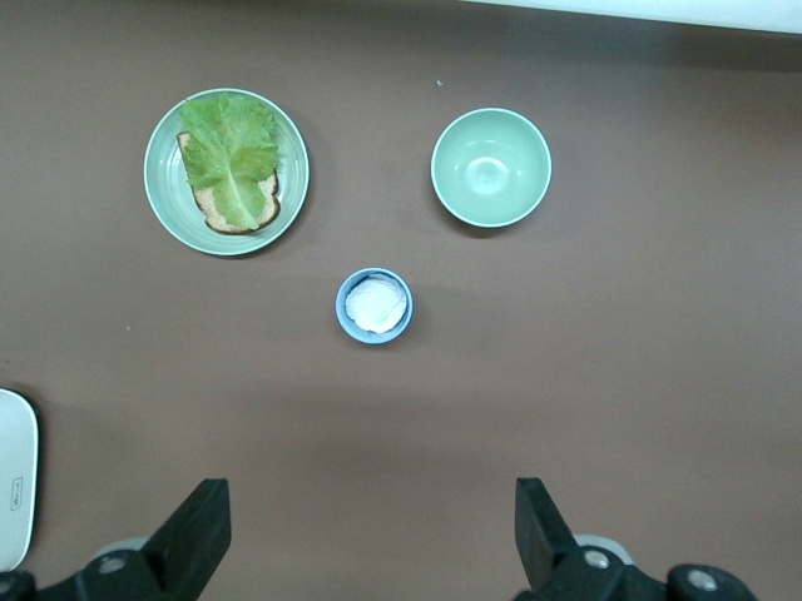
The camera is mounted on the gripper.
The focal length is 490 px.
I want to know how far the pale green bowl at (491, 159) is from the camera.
Approximately 23.1 inches
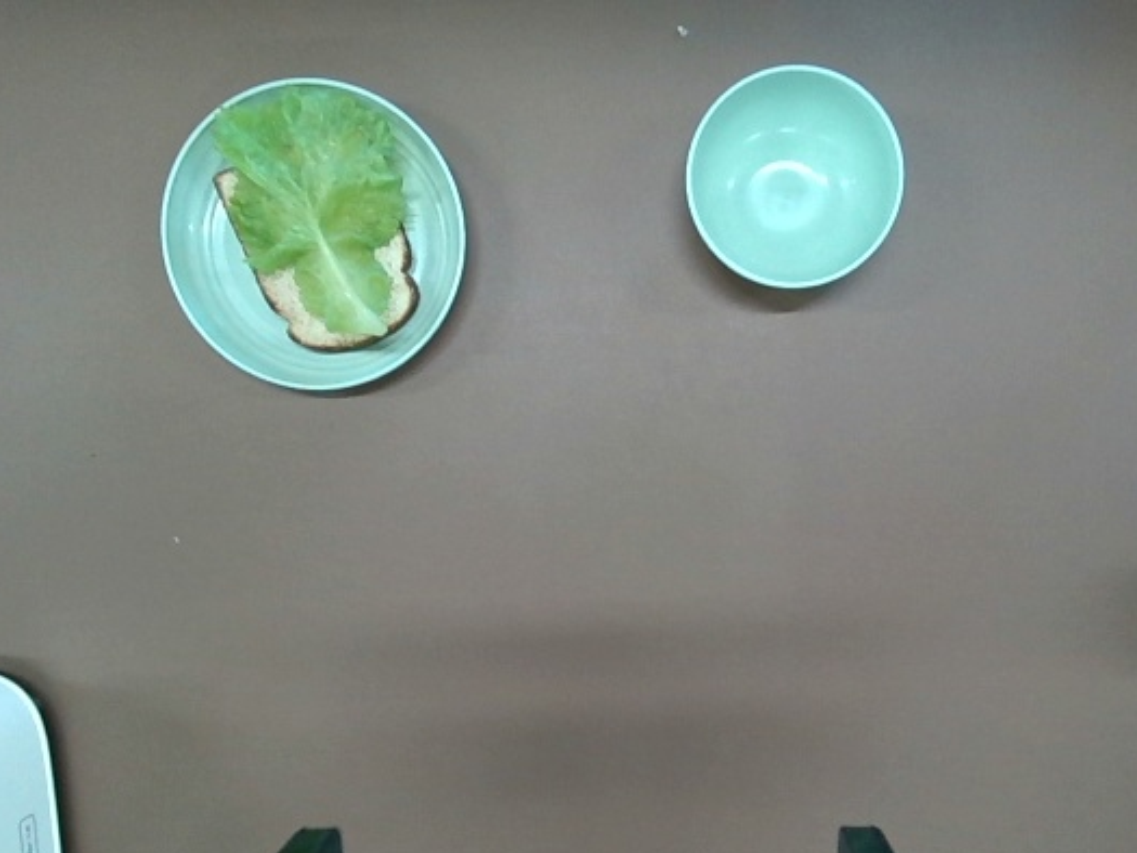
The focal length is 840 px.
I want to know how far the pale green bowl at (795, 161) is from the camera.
Approximately 21.8 inches
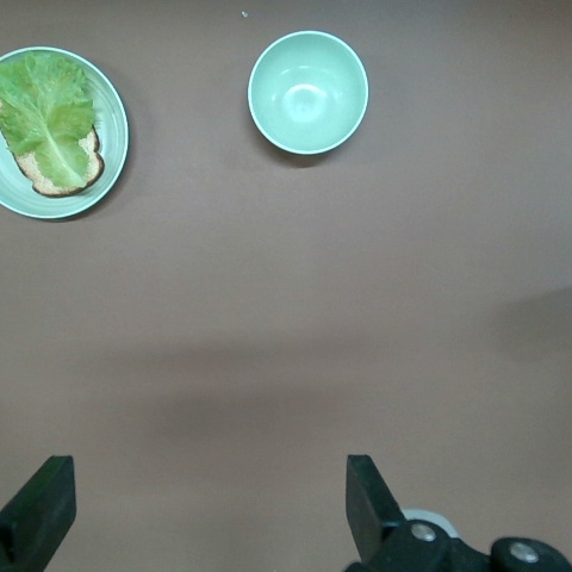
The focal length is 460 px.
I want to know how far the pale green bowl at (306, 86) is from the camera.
Approximately 21.8 inches
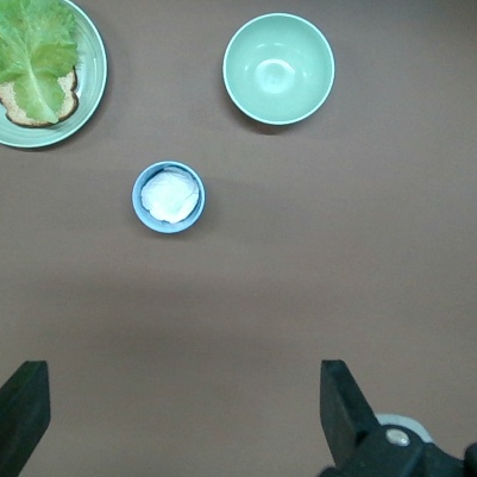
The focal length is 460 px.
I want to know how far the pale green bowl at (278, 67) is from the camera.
Approximately 23.5 inches
